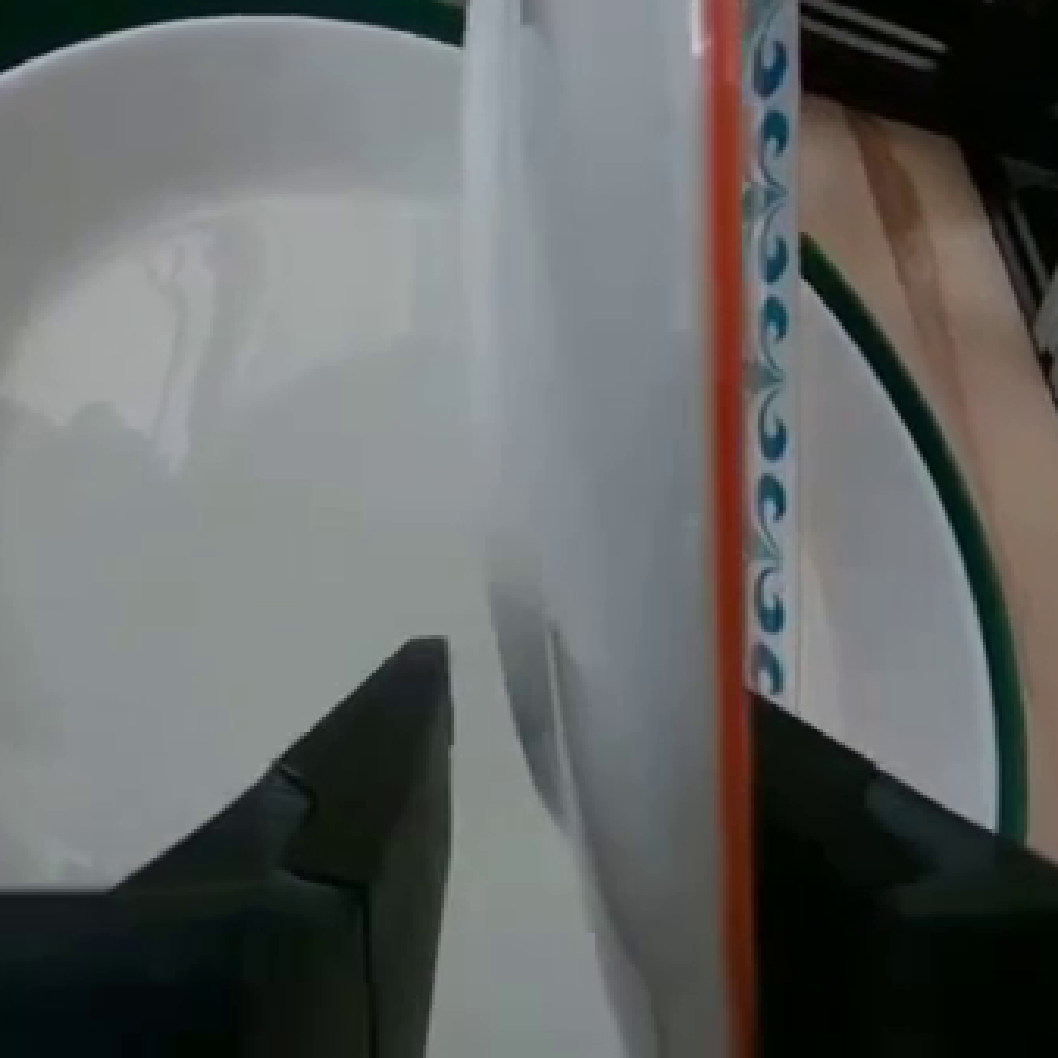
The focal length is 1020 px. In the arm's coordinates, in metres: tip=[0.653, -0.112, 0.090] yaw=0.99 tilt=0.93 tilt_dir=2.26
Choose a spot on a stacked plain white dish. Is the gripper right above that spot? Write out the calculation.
Stacked plain white dish: at (70, 496)
Where the gripper would land: (361, 813)
Error right in the image ≈ -0.054 m
Error up in the image ≈ 0.044 m
Image right, in the arm's axes = (cos(yaw), sin(yaw)) = (cos(0.99), sin(0.99)) = (0.549, 0.836)
Image up, in the arm's axes = (-sin(yaw), cos(yaw)) = (-0.836, 0.549)
Move = error right * image right + error up * image up = -0.054 * (0.549, 0.836) + 0.044 * (-0.836, 0.549) = (-0.066, -0.021) m
Goal = tip + move = (0.653, -0.112) + (-0.066, -0.021) = (0.587, -0.133) m
Length of the move = sqrt((-0.066)^2 + (-0.021)^2) = 0.069 m
Lined up (within 0.02 m)? 0.069 >= 0.02, so no
